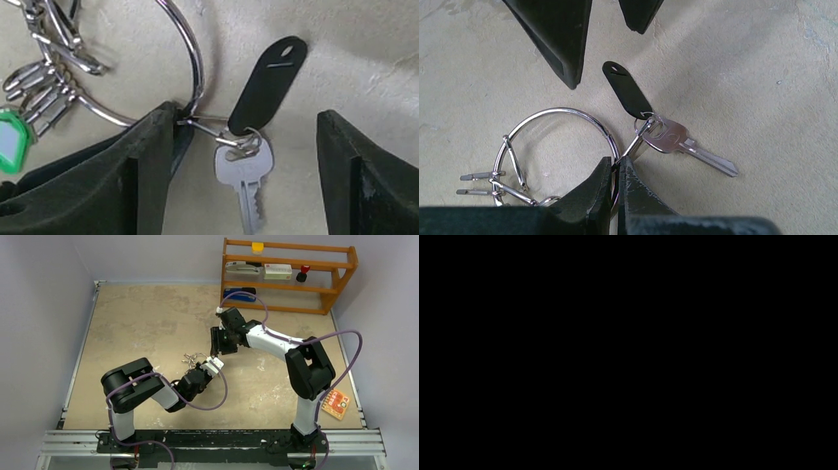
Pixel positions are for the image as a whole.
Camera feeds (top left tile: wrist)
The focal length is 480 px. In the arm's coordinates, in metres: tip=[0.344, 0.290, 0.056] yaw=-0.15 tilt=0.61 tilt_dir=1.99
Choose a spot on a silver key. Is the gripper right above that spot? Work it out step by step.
Silver key: at (242, 182)
Going straight down, the gripper lands at: (276, 79)
Error right in the image ≈ -0.018 m
Error up in the image ≈ -0.056 m
Image right, in the arm's axes = (cos(yaw), sin(yaw)) = (cos(-0.15), sin(-0.15)) = (0.989, -0.149)
Image up, in the arm's axes = (-sin(yaw), cos(yaw)) = (0.149, 0.989)
Move = error right * image right + error up * image up = -0.018 * (0.989, -0.149) + (-0.056) * (0.149, 0.989) = (-0.026, -0.053) m
New position = tip + move = (0.344, 0.290) + (-0.026, -0.053) = (0.318, 0.237) m
Distance to move = sqrt((-0.026)^2 + (-0.053)^2) = 0.059 m
Lined up (within 0.02 m)? 0.059 >= 0.02, so no
